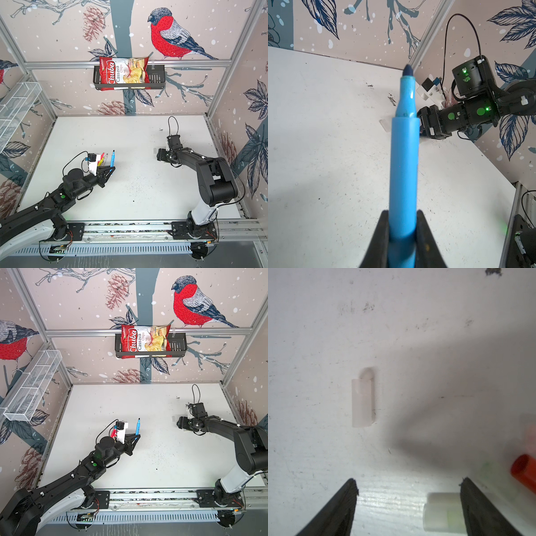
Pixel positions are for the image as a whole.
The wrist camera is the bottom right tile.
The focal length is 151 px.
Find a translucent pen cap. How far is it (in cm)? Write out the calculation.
Position in the image: (363, 402)
Edge pixels: (361, 379), (362, 427)
Size in the image = sqrt((362 - 361)^2 + (427 - 379)^2) = 48 px
Physical size ≈ 3.8 cm
Distance = focal length * physical size / size in the image = 151 * 3.8 / 48 = 12.0 cm
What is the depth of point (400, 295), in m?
0.121
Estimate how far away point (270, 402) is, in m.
0.164
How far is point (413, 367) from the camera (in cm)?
11.7
